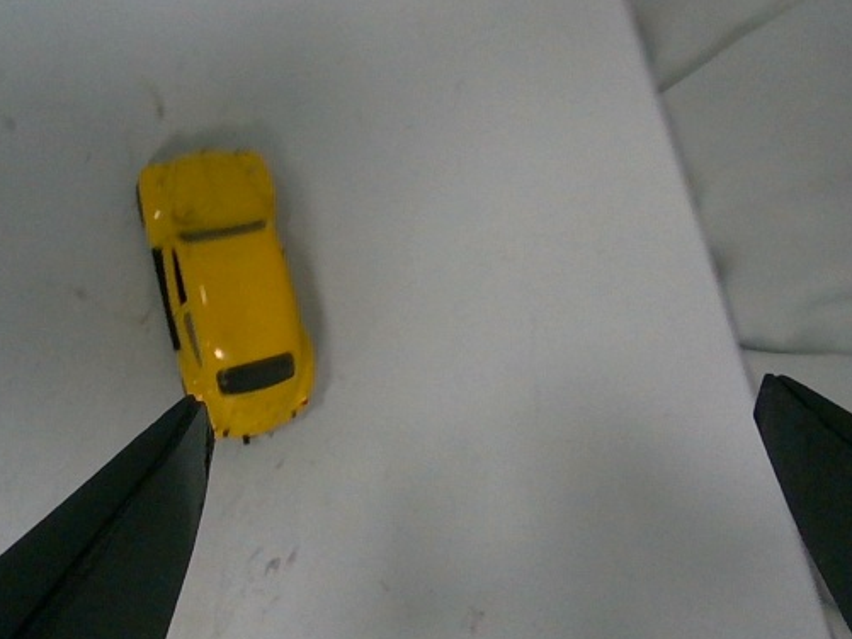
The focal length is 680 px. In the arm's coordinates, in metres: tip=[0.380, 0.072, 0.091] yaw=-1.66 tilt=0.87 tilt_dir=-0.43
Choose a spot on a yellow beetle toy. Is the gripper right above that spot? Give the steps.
Yellow beetle toy: pixel (225, 289)
Spot straight below the gripper: (261, 424)
Gap right in the image ~ -0.019 m
Gap up in the image ~ 0.040 m
Image right, in the arm's axes = (cos(yaw), sin(yaw)) = (cos(-1.66), sin(-1.66)) = (-0.089, -0.996)
Image up, in the arm's axes = (-sin(yaw), cos(yaw)) = (0.996, -0.089)
Move = gap right * image right + gap up * image up = -0.019 * (-0.089, -0.996) + 0.040 * (0.996, -0.089) = (0.042, 0.015) m
Target = tip + move = (0.380, 0.072) + (0.042, 0.015) = (0.422, 0.087) m
Distance to move = sqrt(0.042**2 + 0.015**2) = 0.045 m
Lined up (within 0.02 m)? 0.045 >= 0.02, so no
